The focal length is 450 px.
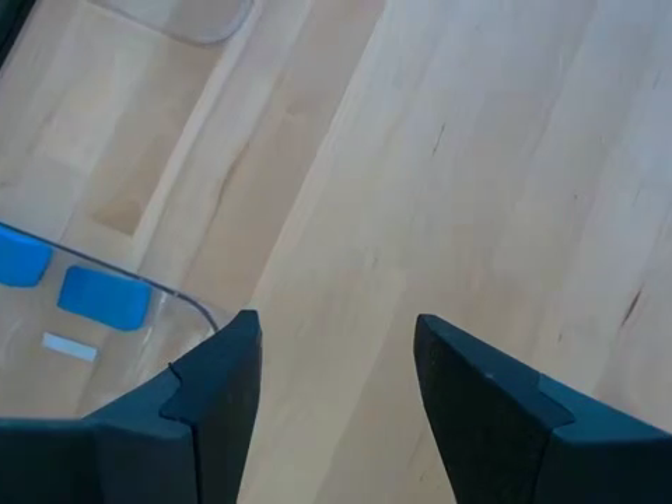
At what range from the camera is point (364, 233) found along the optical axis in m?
0.32

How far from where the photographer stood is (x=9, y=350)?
0.978 feet

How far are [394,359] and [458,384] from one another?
9.32 inches

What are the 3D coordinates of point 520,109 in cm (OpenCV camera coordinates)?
(13.2, -10.3, 34.0)

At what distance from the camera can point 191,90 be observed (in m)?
0.33

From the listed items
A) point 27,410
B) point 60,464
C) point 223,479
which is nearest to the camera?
point 60,464

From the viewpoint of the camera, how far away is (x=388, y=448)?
0.31 metres

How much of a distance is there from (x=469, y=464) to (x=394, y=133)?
281 mm

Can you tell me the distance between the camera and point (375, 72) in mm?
337

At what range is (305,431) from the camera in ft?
1.00

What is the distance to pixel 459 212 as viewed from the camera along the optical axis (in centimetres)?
32.9

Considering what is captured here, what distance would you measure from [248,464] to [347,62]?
293mm

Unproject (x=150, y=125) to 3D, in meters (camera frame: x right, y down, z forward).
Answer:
(-0.136, -0.093, 0.322)

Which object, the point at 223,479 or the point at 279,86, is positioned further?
the point at 279,86

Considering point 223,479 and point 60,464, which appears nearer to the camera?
point 60,464

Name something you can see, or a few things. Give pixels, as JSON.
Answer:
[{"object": "clear tray", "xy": [182, 293]}]

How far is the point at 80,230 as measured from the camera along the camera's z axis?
31.1 centimetres
